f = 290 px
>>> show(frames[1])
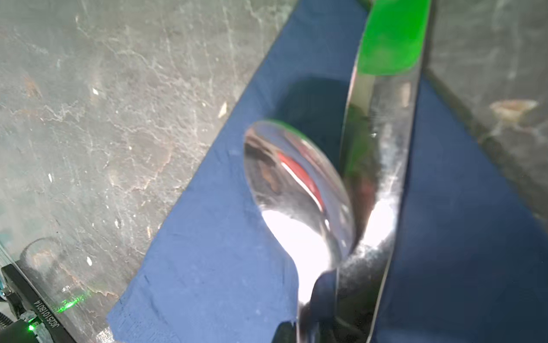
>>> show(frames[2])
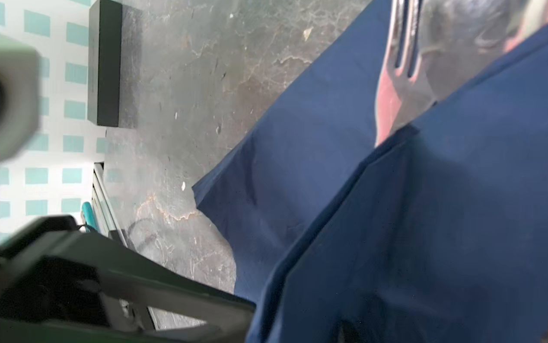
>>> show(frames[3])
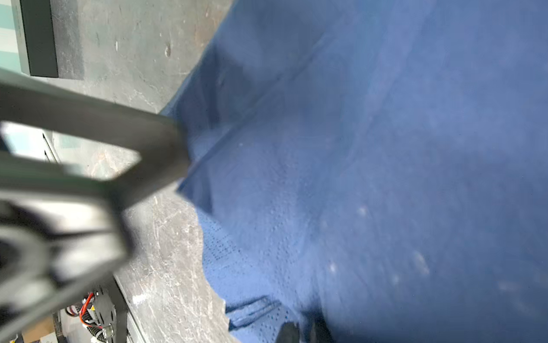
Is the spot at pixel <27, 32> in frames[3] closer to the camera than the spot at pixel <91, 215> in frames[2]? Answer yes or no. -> Yes
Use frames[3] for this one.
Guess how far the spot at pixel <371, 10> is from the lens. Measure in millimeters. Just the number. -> 60
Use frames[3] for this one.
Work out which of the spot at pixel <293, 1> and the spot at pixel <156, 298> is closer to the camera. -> spot at pixel <293, 1>
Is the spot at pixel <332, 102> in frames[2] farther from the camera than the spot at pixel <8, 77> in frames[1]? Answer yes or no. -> No
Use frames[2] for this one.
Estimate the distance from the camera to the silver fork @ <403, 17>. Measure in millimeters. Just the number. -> 96
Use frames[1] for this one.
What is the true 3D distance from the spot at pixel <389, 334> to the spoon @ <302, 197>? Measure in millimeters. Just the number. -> 47
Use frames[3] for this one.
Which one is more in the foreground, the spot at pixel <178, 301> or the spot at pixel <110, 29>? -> spot at pixel <178, 301>
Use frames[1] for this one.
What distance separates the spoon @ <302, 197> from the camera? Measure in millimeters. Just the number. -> 69
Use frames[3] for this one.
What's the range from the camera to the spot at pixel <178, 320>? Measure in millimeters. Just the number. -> 194
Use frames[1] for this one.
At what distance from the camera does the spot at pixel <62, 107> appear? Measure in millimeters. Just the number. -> 169
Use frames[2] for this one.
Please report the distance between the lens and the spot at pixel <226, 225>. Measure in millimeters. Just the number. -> 172
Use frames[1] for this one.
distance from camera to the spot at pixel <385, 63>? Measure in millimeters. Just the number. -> 59
